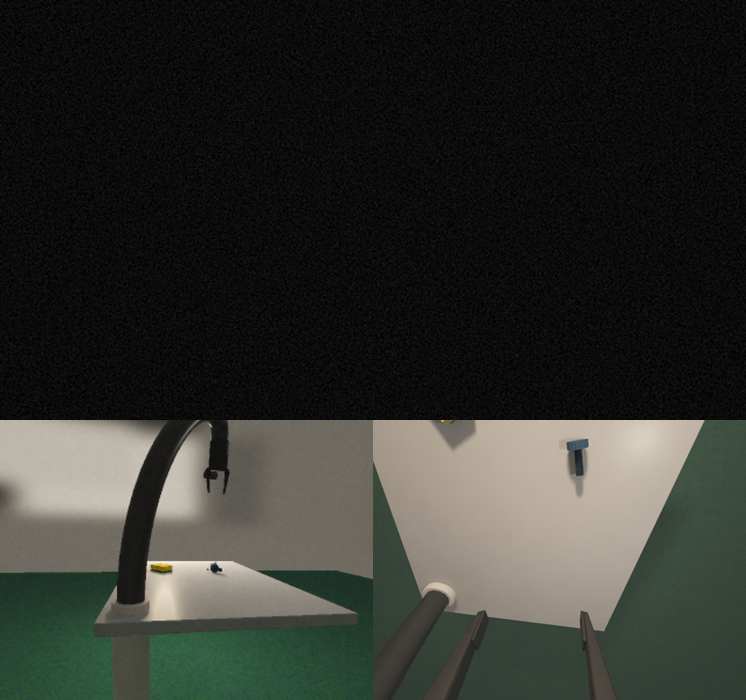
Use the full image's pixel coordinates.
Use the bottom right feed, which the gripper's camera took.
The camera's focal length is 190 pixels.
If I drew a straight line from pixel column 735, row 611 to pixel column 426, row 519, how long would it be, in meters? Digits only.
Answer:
2.42
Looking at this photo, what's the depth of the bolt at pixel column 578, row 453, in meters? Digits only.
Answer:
0.34
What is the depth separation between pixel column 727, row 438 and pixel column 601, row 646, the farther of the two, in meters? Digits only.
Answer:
1.13
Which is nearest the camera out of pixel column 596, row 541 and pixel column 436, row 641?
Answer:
pixel column 596, row 541
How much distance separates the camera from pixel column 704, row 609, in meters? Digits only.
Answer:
1.77
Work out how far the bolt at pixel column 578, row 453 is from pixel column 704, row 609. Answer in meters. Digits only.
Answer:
2.05
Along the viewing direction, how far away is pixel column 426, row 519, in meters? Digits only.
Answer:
0.45
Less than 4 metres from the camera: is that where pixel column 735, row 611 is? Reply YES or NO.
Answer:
YES
